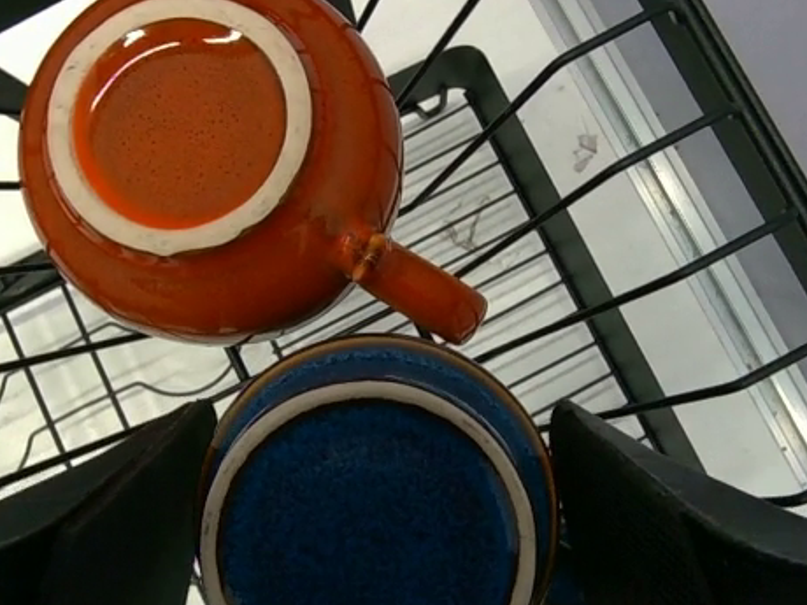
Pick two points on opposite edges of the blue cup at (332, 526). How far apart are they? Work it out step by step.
True span: about 5.3 cm
Edge pixels: (199, 526), (557, 526)
Span in the image = 557 - 199 = 358 px
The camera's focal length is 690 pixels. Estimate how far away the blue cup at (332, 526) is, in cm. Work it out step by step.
Distance = focal length * true span / span in the image = 690 * 5.3 / 358 = 10.2 cm
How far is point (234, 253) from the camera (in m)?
0.13
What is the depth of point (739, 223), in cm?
36.0
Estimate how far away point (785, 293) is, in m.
0.36
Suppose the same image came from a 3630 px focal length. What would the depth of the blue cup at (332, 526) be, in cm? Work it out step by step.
Distance = focal length * true span / span in the image = 3630 * 5.3 / 358 = 53.7 cm
